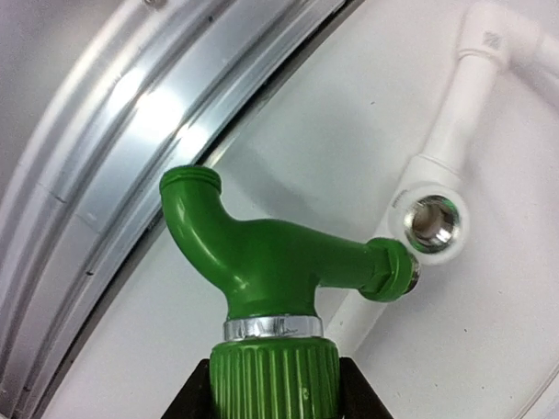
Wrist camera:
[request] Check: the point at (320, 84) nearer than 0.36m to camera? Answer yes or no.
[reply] yes
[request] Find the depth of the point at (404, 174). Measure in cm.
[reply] Roughly 17.5cm.
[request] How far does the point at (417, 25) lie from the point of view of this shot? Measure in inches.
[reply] 6.4in from the camera.
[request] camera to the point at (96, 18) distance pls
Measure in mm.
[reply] It's 131mm away.
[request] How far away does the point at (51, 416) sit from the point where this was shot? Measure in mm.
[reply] It's 213mm away.
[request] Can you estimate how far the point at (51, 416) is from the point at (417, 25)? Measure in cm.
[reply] Straight line: 45.5cm.
